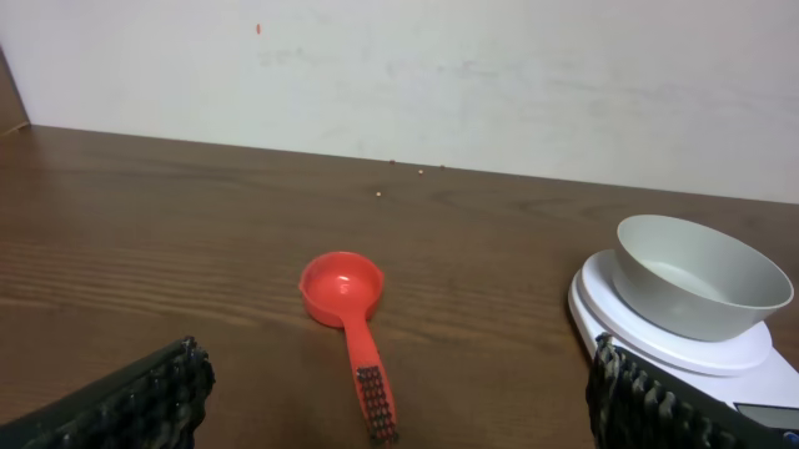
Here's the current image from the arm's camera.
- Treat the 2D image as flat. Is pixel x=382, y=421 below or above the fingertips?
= below
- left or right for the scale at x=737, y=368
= right
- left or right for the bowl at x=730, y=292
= right
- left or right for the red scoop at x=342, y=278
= left
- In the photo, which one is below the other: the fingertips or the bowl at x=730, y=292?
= the fingertips
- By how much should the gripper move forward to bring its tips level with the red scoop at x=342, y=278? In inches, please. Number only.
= 8.7
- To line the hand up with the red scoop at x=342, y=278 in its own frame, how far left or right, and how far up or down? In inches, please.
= left: 2.0 / down: 4.8
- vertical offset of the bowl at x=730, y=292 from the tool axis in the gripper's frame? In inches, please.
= down: 4.9
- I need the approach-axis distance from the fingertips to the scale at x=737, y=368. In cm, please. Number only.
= 14.1
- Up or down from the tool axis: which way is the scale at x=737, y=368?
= down
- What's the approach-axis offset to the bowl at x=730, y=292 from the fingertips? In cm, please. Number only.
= 20.2
